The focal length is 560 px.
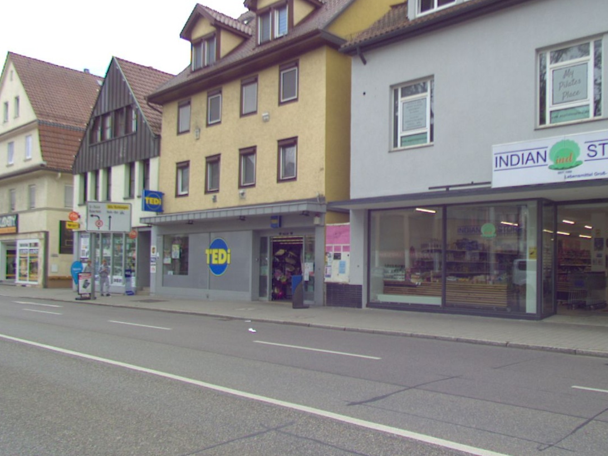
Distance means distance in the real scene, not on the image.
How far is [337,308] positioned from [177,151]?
11511 mm

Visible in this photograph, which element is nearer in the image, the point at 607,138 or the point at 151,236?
the point at 607,138

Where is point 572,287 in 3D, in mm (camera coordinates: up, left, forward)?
(-1854, -8610, 17143)

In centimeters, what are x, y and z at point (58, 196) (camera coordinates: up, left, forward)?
(185, 1493, 3540)

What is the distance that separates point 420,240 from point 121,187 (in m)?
16.1

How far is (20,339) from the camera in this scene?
1098cm

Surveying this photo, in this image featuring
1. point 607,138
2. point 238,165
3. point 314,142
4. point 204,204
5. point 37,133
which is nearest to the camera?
point 607,138

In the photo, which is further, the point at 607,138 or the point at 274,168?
the point at 274,168

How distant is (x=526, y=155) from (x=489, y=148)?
1.79m

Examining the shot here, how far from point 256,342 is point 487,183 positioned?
6.81m

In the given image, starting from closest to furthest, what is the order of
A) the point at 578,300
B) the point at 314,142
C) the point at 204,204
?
the point at 578,300 → the point at 314,142 → the point at 204,204

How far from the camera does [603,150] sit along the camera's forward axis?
36.8 feet

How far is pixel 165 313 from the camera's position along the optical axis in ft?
60.7

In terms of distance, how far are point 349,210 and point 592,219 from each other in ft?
31.7

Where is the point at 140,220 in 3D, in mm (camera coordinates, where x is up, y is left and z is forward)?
(307, 7596, 26799)

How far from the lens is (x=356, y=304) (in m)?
17.1

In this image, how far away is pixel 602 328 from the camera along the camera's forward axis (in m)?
11.6

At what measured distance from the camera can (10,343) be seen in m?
10.5

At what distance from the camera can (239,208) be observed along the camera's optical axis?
21.7 m

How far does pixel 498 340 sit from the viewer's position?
10.4 m

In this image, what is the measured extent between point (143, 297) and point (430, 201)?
16.2 metres

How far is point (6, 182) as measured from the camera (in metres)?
38.8

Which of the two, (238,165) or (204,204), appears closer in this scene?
(238,165)
